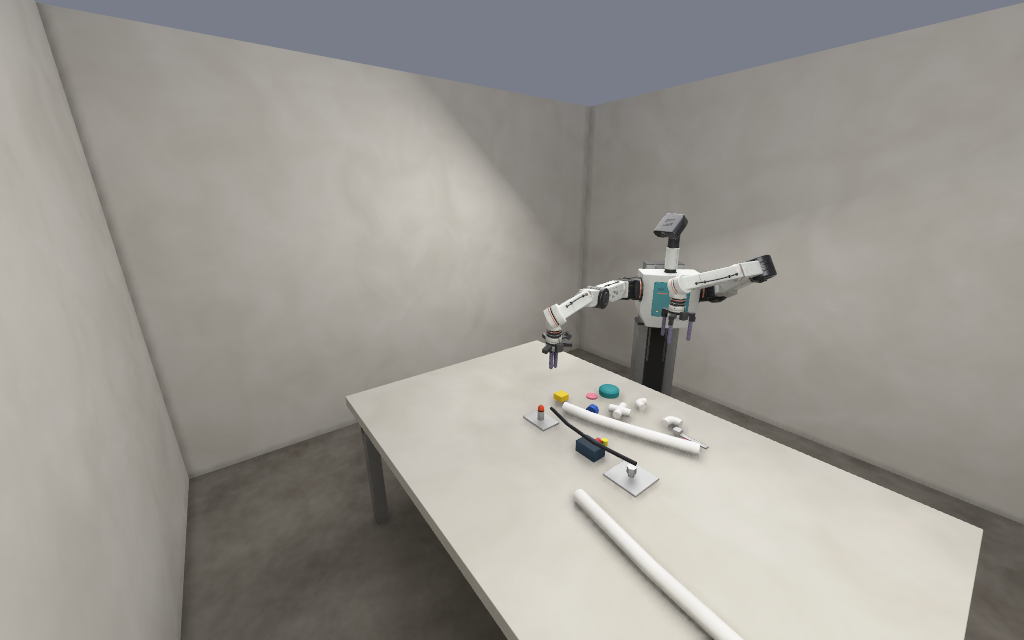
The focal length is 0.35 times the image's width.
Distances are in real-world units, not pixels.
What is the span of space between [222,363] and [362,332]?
0.822m

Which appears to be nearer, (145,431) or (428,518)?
(428,518)

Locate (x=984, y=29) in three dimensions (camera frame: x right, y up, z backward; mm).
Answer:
(2172, 1335, -1767)

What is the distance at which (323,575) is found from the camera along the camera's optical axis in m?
1.729

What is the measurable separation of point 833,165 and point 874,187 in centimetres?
24.7

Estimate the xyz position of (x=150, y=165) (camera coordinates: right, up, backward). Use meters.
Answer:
(-1.799, 0.769, -1.913)

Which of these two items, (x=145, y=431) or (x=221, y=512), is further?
(x=221, y=512)

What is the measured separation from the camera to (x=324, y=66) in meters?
2.250

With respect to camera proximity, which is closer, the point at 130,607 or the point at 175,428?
the point at 130,607

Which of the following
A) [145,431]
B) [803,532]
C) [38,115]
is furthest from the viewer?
[145,431]

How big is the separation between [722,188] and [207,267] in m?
3.353

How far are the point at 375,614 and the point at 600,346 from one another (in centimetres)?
301.7

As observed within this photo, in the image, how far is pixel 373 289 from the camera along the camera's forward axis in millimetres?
2737

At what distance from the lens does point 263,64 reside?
6.832 feet

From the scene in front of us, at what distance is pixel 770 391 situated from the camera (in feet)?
9.162

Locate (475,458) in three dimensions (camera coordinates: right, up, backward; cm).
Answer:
(-13.1, -49.8, -138.1)

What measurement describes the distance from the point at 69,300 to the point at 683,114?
138.26 inches

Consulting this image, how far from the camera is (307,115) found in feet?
7.403

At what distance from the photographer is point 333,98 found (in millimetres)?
2315

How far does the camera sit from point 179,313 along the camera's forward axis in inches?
83.36

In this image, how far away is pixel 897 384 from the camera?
2238mm

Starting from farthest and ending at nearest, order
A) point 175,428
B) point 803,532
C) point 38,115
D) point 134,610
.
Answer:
point 175,428 → point 38,115 → point 134,610 → point 803,532

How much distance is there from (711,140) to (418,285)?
2.400 metres
